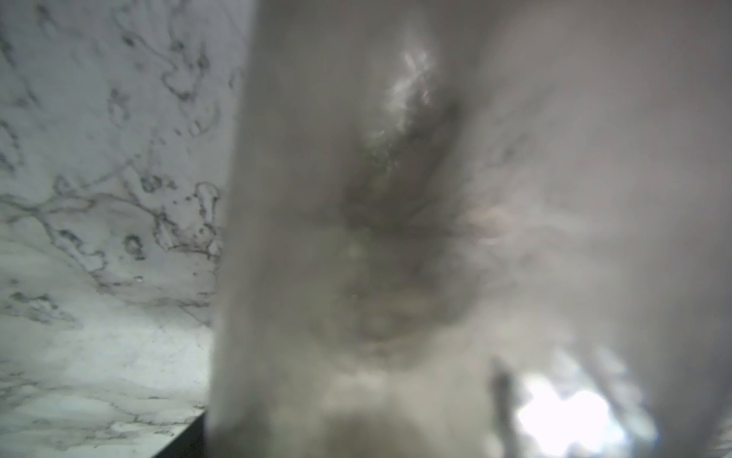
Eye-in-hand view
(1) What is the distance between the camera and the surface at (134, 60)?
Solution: It's about 2.1 in away.
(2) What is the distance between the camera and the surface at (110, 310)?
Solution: It's about 3.5 in away.
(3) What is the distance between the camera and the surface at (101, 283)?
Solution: It's about 3.3 in away.
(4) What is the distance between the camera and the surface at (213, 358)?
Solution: It's about 4.1 in away.
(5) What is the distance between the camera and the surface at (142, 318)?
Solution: It's about 3.6 in away.
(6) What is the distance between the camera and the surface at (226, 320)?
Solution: It's about 3.6 in away.
